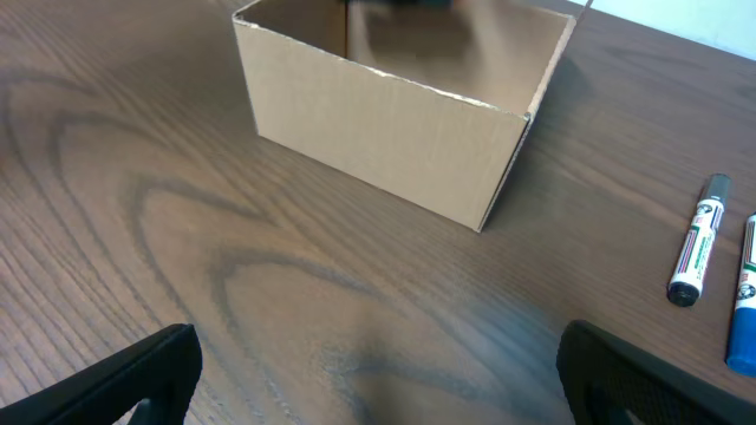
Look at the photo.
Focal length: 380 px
Is the target, the box located at [397, 90], left or right of where the fingers are? Answer: Right
To get the box located at [397, 90] straight ahead of the gripper, up or down in its camera view? Answer: Up
how far is the box located at [397, 90] in front of gripper along the direction its pointing
Measure in mm. No need to be exact. Answer: 161 mm
